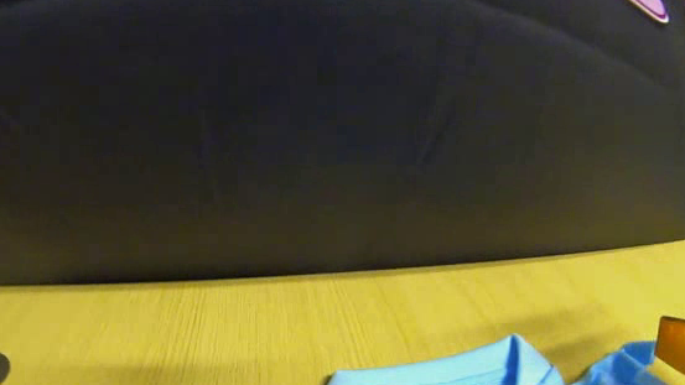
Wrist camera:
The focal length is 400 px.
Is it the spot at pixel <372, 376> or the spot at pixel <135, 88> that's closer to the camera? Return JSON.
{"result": "spot at pixel <135, 88>"}
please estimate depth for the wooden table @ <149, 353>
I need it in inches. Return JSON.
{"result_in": 9.1}
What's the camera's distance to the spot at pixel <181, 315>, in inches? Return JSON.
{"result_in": 10.9}
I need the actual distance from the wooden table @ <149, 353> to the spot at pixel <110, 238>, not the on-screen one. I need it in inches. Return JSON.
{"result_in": 4.1}
